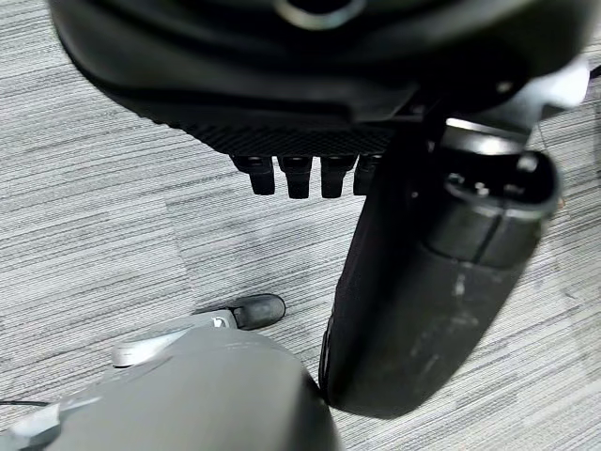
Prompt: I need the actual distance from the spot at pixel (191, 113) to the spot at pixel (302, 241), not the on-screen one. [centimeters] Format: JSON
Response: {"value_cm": 57.6}

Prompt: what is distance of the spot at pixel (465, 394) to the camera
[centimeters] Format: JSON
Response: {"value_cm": 66.3}

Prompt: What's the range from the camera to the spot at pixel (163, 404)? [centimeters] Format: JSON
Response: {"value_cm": 9.6}

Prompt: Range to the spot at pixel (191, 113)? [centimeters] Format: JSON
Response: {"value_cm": 5.9}

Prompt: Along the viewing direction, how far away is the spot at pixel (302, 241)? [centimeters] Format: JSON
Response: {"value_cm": 63.4}

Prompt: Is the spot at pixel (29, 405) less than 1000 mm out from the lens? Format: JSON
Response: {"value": true}

